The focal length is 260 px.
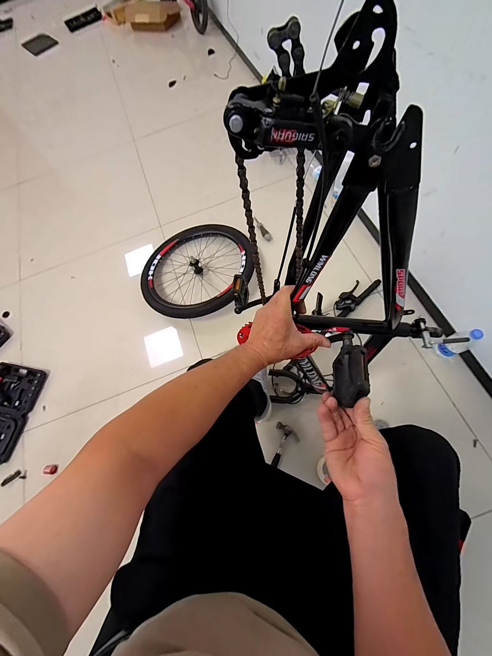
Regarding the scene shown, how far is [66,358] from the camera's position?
115.9 cm

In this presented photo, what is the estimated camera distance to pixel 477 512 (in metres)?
0.82

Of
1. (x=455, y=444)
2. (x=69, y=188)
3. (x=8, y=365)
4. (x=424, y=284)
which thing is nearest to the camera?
(x=455, y=444)

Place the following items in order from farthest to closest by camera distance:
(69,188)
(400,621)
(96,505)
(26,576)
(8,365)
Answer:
(69,188)
(8,365)
(400,621)
(96,505)
(26,576)

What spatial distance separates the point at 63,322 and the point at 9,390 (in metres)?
0.35

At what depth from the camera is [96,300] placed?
126.0 centimetres

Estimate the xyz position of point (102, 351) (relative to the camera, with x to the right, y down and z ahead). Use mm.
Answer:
(-638, 106, 1153)

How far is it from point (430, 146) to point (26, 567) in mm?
1155

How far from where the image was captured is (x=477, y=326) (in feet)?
2.83

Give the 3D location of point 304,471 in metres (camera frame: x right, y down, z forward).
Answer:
(0.197, 0.485, 0.881)

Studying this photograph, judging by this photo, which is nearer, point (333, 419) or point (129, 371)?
point (333, 419)

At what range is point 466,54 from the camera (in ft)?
2.02

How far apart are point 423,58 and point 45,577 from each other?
3.987 feet

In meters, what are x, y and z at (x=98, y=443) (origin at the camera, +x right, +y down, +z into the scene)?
(-0.143, 0.112, 0.251)

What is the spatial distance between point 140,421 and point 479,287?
1026 mm

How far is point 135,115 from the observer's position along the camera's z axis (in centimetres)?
186.6

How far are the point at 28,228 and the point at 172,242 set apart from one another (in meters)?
0.91

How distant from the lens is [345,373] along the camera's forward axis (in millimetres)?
394

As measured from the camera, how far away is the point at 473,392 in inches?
35.68

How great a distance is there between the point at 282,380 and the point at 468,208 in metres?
0.79

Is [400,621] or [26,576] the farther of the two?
[400,621]

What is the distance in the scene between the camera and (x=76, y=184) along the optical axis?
185.1cm

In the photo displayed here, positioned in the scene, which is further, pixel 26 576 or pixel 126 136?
pixel 126 136
